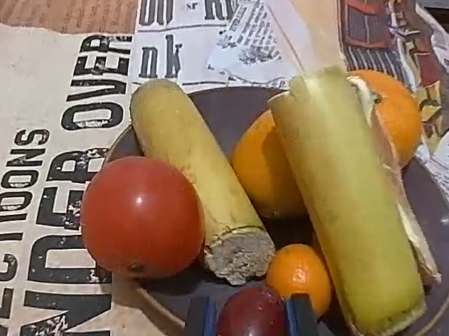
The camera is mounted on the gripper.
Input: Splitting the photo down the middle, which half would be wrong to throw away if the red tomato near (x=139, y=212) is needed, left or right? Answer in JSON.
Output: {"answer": "left"}
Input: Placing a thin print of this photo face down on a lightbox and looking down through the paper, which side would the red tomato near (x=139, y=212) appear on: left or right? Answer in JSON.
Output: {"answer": "right"}
